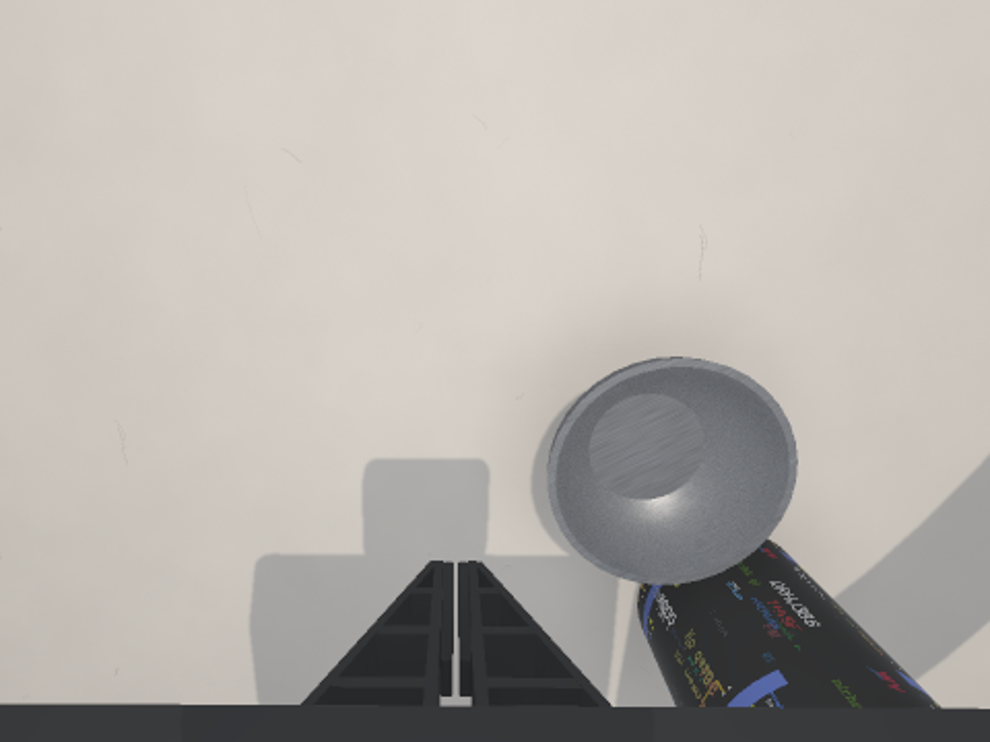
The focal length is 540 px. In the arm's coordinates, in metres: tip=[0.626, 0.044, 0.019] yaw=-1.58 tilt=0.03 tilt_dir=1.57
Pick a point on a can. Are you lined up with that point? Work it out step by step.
Can: at (768, 642)
Where the gripper would land: (462, 419)
Gap right in the picture ≈ 0.101 m
Gap up in the picture ≈ -0.052 m
Picture right, in the arm's axes = (cos(yaw), sin(yaw)) = (cos(-1.58), sin(-1.58)) = (-0.009, -1.000)
Picture up, in the arm's axes = (-sin(yaw), cos(yaw)) = (1.000, -0.009)
Move = gap right × picture right + gap up × picture up = 0.101 × (-0.009, -1.000) + (-0.052) × (1.000, -0.009) = (-0.053, -0.101) m
Goal = tip + move = (0.626, 0.044) + (-0.053, -0.101) = (0.573, -0.057) m
Distance to move = √((-0.053)² + (-0.101)²) = 0.114 m
Lined up (within 0.02 m)? 0.114 ≥ 0.02, so no
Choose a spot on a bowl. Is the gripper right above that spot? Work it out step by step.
Bowl: at (671, 470)
Where the gripper would land: (462, 419)
Gap right in the picture ≈ 0.090 m
Gap up in the picture ≈ -0.021 m
Picture right, in the arm's axes = (cos(yaw), sin(yaw)) = (cos(-1.58), sin(-1.58)) = (-0.009, -1.000)
Picture up, in the arm's axes = (-sin(yaw), cos(yaw)) = (1.000, -0.009)
Move = gap right × picture right + gap up × picture up = 0.090 × (-0.009, -1.000) + (-0.021) × (1.000, -0.009) = (-0.022, -0.090) m
Goal = tip + move = (0.626, 0.044) + (-0.022, -0.090) = (0.604, -0.046) m
Distance to move = √((-0.022)² + (-0.090)²) = 0.093 m
Lined up (within 0.02 m)? 0.093 ≥ 0.02, so no
